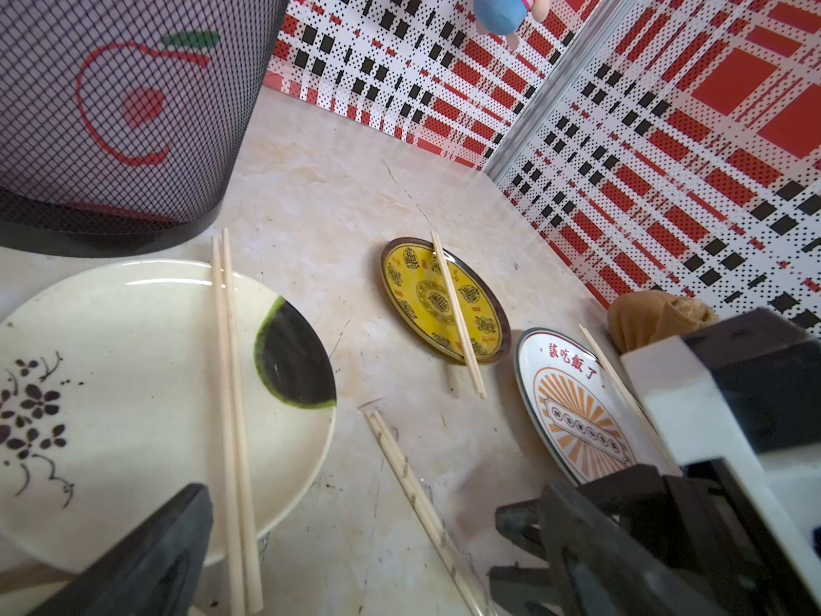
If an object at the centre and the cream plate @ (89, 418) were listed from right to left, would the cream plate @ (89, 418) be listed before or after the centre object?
after

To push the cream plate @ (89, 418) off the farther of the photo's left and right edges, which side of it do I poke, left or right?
left

